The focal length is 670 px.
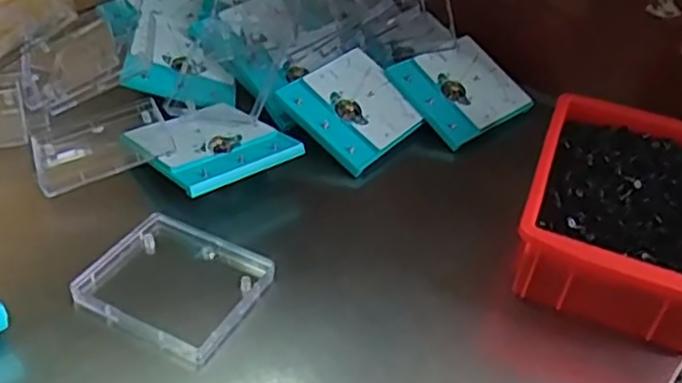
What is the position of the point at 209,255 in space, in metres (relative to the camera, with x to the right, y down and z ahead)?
(-0.089, 0.043, 0.455)

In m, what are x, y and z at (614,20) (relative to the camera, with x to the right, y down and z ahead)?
(0.234, -0.146, 0.575)

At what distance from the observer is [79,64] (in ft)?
1.967

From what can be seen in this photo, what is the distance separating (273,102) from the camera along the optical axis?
55.6 cm

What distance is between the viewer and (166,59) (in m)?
0.589

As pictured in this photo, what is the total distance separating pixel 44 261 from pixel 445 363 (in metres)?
0.270

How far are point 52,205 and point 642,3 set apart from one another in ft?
1.603

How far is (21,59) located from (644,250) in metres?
0.527

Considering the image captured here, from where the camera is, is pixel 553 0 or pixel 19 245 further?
pixel 553 0

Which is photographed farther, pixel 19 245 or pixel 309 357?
pixel 19 245

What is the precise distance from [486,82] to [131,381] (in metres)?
0.409

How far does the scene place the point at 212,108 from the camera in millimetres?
558

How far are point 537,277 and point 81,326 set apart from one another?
0.286m

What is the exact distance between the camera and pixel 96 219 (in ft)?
1.577

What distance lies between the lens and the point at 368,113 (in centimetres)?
57.0

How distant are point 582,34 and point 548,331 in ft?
0.963

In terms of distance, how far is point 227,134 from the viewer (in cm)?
51.9

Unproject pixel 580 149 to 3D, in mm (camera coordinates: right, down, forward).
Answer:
(187, -33, 525)

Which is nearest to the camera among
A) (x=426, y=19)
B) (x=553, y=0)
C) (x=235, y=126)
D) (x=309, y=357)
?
(x=309, y=357)

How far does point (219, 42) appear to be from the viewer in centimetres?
60.2

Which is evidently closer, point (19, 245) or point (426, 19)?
point (19, 245)

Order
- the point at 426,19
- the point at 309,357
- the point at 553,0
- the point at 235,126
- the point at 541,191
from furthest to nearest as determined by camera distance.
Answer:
the point at 426,19 → the point at 553,0 → the point at 235,126 → the point at 541,191 → the point at 309,357

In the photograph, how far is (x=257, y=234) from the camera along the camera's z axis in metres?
0.486
